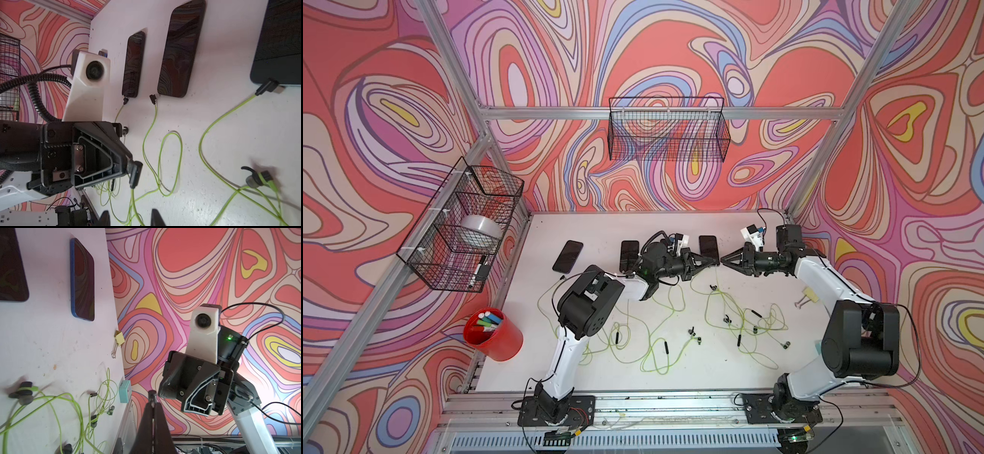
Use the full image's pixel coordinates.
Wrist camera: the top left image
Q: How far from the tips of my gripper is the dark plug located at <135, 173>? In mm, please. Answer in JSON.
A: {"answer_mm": 33}
